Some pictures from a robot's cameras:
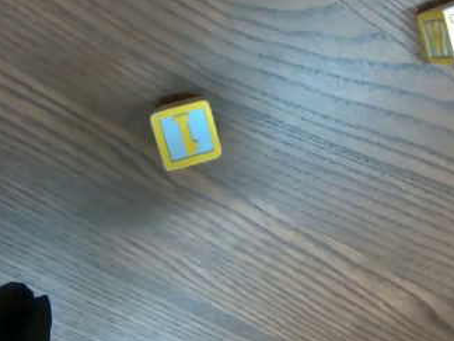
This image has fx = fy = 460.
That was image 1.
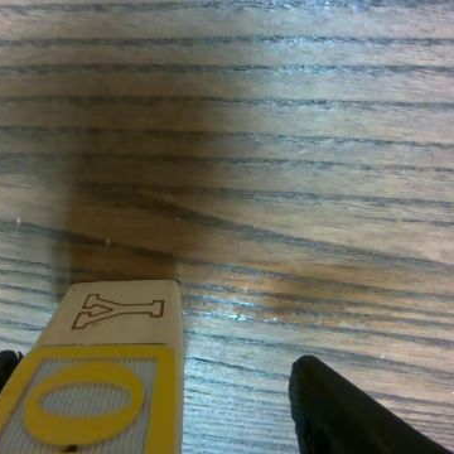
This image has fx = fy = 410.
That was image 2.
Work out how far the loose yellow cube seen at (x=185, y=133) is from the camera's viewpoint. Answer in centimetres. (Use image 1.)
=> 22 centimeters
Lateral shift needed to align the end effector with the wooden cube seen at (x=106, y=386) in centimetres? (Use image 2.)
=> left by 1 centimeter
